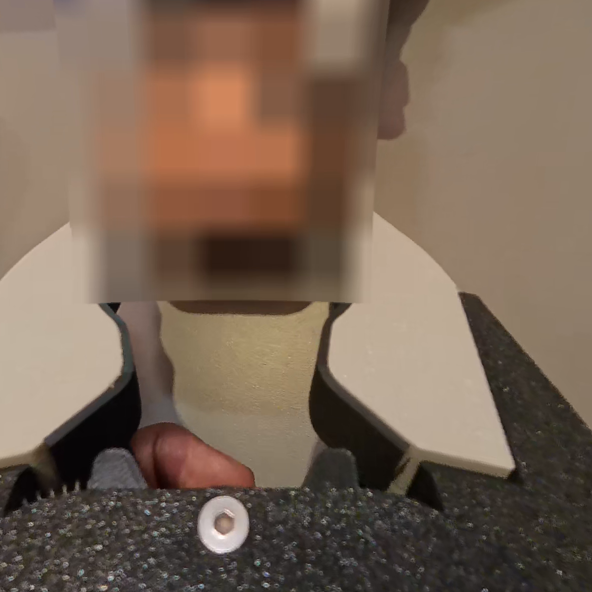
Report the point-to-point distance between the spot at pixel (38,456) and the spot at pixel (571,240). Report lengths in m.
The straight-line distance between the spot at pixel (38,456) and the spot at pixel (571,240) is 0.182 m.

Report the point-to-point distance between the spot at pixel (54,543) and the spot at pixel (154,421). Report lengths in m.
The straight-line distance between the spot at pixel (54,543) and the spot at pixel (154,421) is 0.104 m.

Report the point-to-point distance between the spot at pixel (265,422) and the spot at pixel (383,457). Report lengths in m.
The straight-line distance between the spot at pixel (265,422) and the spot at pixel (383,457) is 0.084 m.

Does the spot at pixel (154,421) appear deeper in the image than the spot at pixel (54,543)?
yes

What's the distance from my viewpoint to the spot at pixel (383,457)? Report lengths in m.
The spot at pixel (383,457) has a depth from the camera of 0.073 m.

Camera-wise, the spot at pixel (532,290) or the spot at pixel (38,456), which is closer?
Of the two, the spot at pixel (532,290) and the spot at pixel (38,456), the one nearest the camera is the spot at pixel (38,456).

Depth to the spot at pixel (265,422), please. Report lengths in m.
The camera sees the spot at pixel (265,422) at a depth of 0.151 m.

